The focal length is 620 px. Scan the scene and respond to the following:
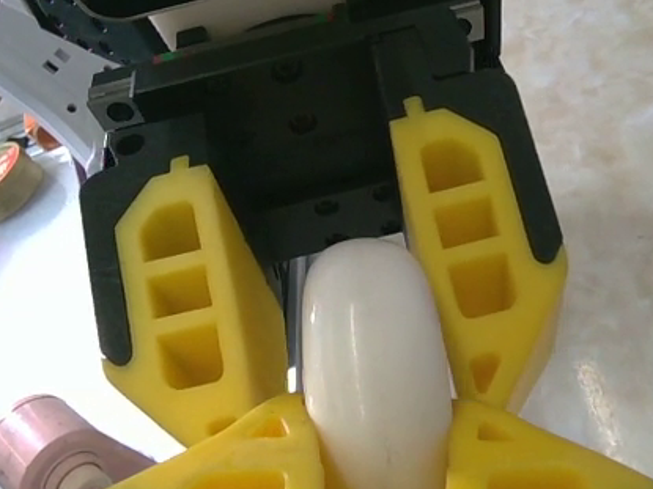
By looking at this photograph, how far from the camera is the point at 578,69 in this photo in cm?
48.1

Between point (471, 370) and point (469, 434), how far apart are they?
0.89 inches

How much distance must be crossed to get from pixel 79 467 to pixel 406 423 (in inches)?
13.46

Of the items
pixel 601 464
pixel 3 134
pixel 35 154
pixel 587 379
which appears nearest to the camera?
pixel 601 464

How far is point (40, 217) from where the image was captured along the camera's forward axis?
0.711 metres

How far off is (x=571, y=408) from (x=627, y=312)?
66 millimetres

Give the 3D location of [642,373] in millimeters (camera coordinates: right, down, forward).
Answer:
(170, 69, 325)

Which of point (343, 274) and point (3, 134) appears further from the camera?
point (3, 134)

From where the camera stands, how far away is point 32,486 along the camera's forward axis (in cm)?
35.9

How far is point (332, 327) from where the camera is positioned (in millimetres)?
84

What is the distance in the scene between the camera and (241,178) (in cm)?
14.3

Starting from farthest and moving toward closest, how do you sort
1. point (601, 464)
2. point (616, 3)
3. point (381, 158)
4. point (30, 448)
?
1. point (616, 3)
2. point (30, 448)
3. point (381, 158)
4. point (601, 464)

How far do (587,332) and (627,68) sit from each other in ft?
0.758

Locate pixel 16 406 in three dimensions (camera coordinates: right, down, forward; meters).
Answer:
(-0.185, 0.097, 0.388)

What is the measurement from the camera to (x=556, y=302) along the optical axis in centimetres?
10.6

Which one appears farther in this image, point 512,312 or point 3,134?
point 3,134

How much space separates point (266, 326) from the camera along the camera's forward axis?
0.123m

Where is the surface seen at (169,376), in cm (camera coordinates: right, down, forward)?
(-2.7, 2.3, 11.0)

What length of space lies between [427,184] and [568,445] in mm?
59

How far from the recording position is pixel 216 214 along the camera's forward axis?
11.5 centimetres

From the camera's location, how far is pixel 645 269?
14.12 inches

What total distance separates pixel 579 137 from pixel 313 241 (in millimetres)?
353

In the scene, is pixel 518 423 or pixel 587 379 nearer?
pixel 518 423
